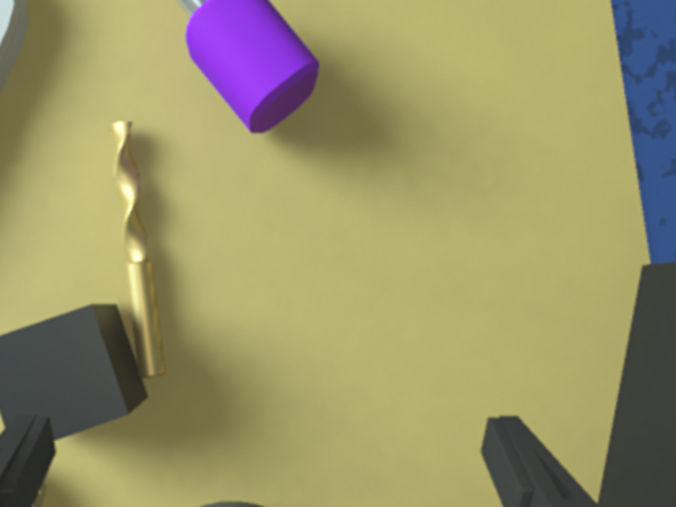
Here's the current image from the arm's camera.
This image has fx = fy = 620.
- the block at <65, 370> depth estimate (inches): 6.2
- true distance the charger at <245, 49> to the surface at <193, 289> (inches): 2.9
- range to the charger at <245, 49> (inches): 6.7
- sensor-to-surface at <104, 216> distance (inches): 7.6
